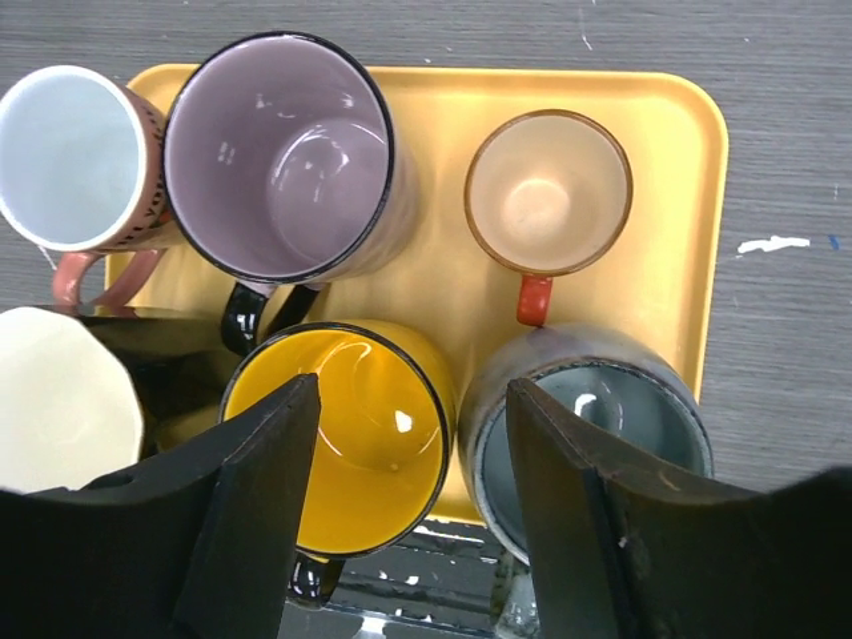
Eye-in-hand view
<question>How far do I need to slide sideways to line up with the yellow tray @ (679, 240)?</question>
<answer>13cm to the right</answer>
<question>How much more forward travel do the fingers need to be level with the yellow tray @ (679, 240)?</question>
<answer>11cm</answer>
